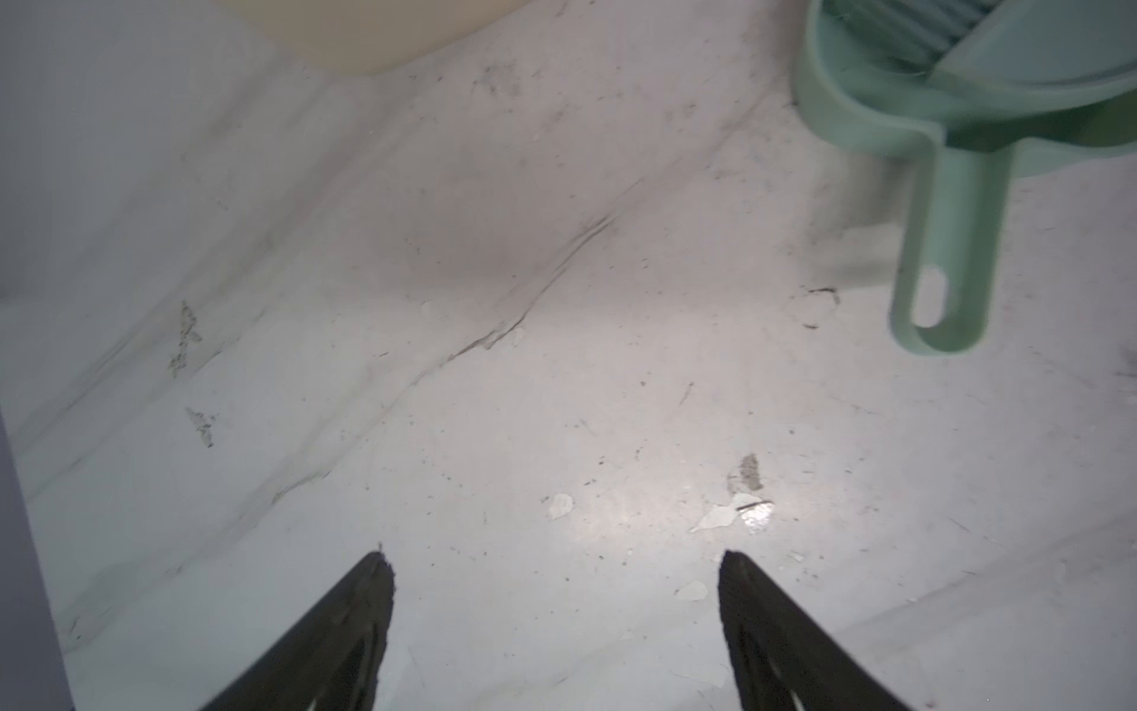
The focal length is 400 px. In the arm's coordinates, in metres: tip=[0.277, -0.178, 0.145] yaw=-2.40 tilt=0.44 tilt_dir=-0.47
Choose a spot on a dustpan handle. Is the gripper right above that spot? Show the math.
Dustpan handle: pixel (948, 246)
Where the gripper would land: (592, 434)
Gap right in the image ≈ 0.146 m
Gap up in the image ≈ 0.085 m
Image right, in the arm's axes = (cos(yaw), sin(yaw)) = (cos(-2.40), sin(-2.40)) = (-0.737, -0.675)
Image up, in the arm's axes = (-sin(yaw), cos(yaw)) = (0.675, -0.737)
Move = gap right × image right + gap up × image up = 0.146 × (-0.737, -0.675) + 0.085 × (0.675, -0.737) = (-0.050, -0.161) m
Goal = tip + move = (0.277, -0.178) + (-0.050, -0.161) = (0.227, -0.339) m
Distance to move = √((-0.050)² + (-0.161)²) = 0.169 m
Lined up (within 0.02 m)? 0.169 ≥ 0.02, so no
